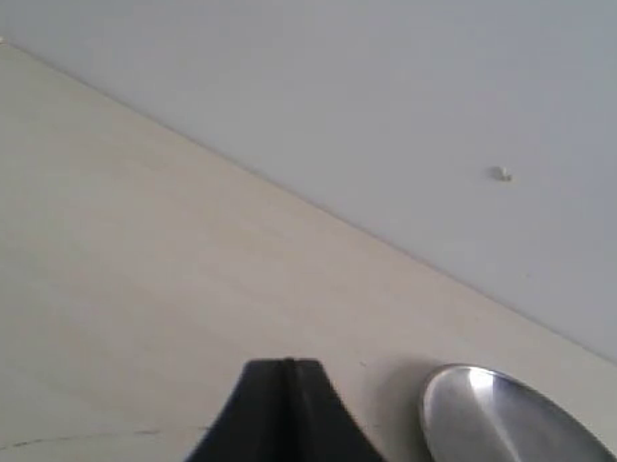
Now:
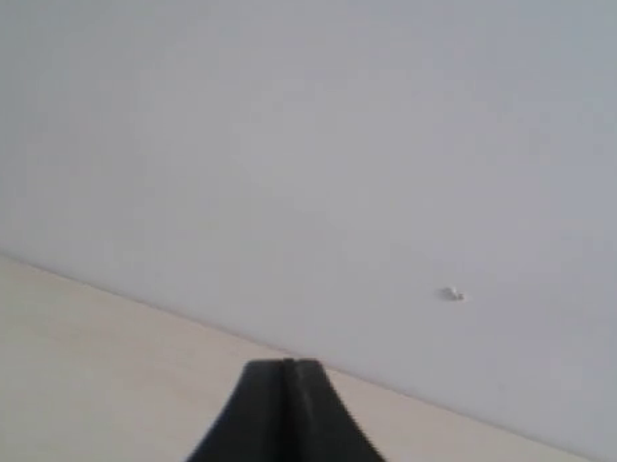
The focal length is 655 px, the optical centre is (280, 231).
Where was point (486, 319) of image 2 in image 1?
[532, 205]
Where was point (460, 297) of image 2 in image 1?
[506, 178]
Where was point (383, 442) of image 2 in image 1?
[405, 307]
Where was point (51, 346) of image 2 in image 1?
[89, 160]
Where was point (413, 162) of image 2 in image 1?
[494, 22]
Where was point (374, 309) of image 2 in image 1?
[418, 177]
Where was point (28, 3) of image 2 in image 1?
out of view
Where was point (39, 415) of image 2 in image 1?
[74, 224]
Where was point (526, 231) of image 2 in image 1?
[598, 118]
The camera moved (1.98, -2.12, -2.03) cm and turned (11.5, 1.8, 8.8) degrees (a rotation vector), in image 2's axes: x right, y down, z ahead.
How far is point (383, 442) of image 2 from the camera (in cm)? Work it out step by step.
In image 1: (405, 307)
Lens distortion: small
With the camera's turn undone = (405, 307) rotated by (-11.5, -1.8, -8.8) degrees = (409, 424)
Disparity in x = 409 - 383 = 26 px
Pixels from centre = 409 - 280 = 129 px
Depth = (focal length × move right - pixels from centre × move ahead) / disparity = (655 × 1.98 - 129 × (-2.03)) / 26 = (1296.9 - (-261.87)) / 26 = 1558.77 / 26 = 60.0 cm
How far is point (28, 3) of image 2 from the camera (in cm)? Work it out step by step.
In image 1: out of view, so can't triangulate
Depth by eye ≈ 63.2 cm
